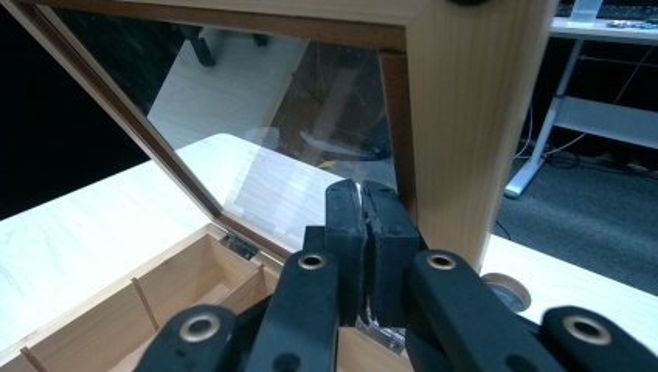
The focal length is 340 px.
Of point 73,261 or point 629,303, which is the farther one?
point 73,261

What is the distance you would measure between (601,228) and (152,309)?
1.615m

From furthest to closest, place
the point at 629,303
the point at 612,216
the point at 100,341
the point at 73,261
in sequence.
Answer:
the point at 612,216, the point at 73,261, the point at 629,303, the point at 100,341

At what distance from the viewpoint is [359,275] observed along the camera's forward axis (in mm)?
81

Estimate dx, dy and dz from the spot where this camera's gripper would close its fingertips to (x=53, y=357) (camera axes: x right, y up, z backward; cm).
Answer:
(-19.2, -10.8, -11.1)

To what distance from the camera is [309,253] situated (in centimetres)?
7.5

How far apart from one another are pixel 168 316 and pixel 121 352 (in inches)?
1.61

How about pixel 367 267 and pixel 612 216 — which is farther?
pixel 612 216

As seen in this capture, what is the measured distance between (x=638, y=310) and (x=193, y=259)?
1.357 feet

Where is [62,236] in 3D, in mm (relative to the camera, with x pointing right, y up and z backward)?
(-325, -62, -410)

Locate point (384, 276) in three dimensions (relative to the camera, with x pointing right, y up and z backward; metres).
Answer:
(0.013, -0.021, -0.078)

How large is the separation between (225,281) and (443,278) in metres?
0.300

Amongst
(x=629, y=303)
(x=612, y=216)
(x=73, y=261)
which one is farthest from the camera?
(x=612, y=216)

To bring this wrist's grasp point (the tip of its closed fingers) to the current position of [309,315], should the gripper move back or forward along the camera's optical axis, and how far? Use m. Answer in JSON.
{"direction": "back", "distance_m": 0.056}

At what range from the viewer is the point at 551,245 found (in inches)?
49.32

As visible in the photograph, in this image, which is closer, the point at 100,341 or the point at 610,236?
the point at 100,341

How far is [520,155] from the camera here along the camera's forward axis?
71.30 inches

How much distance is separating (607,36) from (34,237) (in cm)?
151.0

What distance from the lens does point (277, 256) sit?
275 millimetres

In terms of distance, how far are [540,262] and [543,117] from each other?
5.373 feet

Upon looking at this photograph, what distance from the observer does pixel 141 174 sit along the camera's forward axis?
0.527m

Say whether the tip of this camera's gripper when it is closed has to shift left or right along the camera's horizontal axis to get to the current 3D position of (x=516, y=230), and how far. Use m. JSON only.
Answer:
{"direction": "right", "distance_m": 0.735}

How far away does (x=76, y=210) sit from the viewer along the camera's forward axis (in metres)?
0.454

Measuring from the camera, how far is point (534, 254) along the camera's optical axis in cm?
37.7

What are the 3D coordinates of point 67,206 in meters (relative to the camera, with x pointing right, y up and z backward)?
(-0.357, -0.029, -0.458)

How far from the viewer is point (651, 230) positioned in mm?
1316

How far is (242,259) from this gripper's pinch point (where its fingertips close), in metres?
0.193
